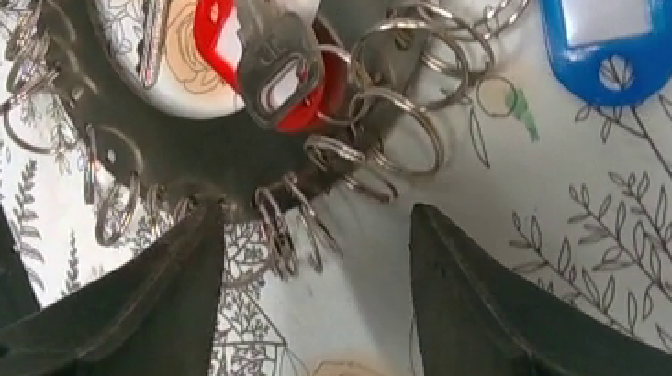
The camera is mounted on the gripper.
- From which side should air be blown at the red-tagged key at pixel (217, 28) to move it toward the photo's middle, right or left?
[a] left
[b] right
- a
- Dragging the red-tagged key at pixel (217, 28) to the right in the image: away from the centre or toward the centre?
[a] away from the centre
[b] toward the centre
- b
